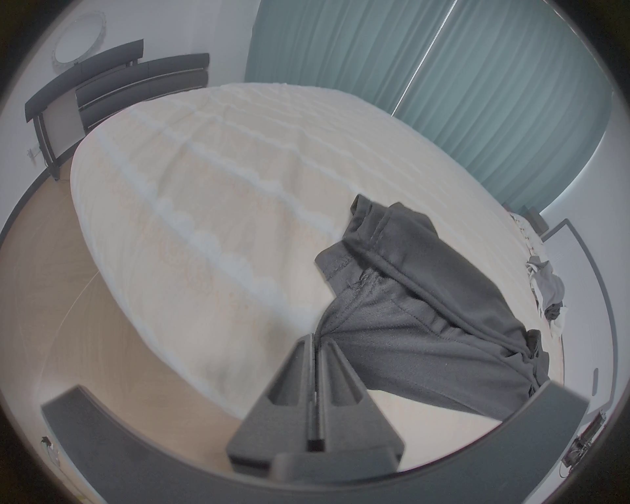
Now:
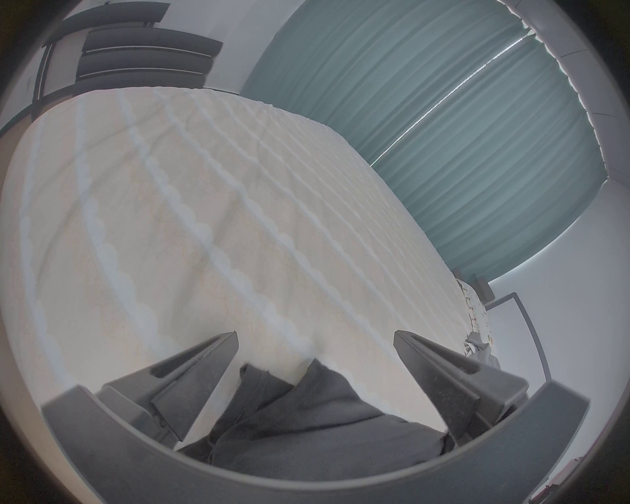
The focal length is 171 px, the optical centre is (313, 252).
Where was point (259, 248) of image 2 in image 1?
[329, 158]
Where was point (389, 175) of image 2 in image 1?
[412, 120]
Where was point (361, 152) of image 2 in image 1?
[379, 105]
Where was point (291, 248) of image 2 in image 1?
[351, 160]
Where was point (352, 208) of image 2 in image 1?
[387, 142]
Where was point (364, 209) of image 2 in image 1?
[397, 143]
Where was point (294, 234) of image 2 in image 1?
[349, 153]
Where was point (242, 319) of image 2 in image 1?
[335, 190]
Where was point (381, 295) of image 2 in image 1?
[432, 197]
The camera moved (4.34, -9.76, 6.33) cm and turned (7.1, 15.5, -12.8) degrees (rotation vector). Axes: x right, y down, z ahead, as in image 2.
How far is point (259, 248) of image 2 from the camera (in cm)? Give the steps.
In image 1: (329, 158)
Lens distortion: too large to triangulate
Depth by eye ≈ 17.3 cm
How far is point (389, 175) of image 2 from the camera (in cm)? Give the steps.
In image 1: (412, 120)
Lens distortion: too large to triangulate
Depth by eye ≈ 128.7 cm
